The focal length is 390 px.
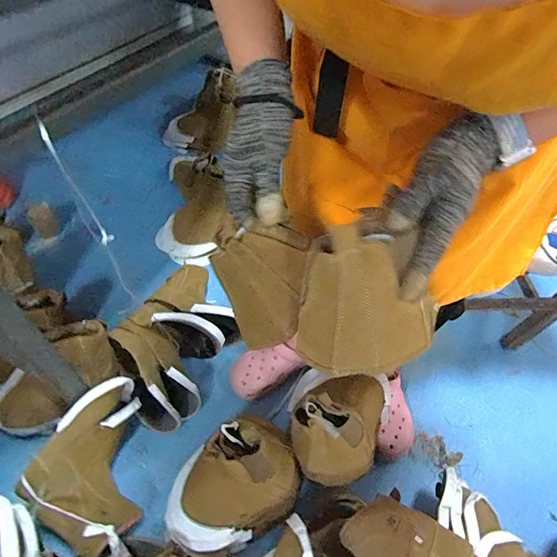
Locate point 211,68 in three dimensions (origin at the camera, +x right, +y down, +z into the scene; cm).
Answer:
(-26.8, -84.1, 161.5)

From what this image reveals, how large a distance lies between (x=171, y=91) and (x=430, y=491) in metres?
1.555

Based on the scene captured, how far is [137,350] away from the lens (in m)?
0.839

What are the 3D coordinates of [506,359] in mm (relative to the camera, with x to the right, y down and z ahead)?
(644, 229, 1057)

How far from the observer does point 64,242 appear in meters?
1.273

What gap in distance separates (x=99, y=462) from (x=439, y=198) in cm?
74.8

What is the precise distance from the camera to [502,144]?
34.0 cm

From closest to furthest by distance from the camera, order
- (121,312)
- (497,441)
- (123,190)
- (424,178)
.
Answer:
(424,178) < (497,441) < (121,312) < (123,190)

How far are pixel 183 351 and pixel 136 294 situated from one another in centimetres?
36.0

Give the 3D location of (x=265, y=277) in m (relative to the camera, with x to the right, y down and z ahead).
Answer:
(-0.013, 0.000, 0.423)

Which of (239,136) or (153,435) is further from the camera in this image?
(153,435)

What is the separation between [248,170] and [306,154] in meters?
0.152

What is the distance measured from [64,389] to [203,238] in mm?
568

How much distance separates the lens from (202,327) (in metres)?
0.857

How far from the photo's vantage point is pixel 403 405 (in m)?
0.874

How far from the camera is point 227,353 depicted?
97.5cm

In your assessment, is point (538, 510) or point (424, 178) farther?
point (538, 510)

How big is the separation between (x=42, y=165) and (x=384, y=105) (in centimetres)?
120.9

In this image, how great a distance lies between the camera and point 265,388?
933 mm

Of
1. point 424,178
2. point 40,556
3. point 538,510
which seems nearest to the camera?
point 424,178

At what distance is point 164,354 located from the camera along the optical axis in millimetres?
865

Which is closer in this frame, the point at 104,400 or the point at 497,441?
the point at 104,400

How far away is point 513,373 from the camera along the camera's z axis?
104.0 cm
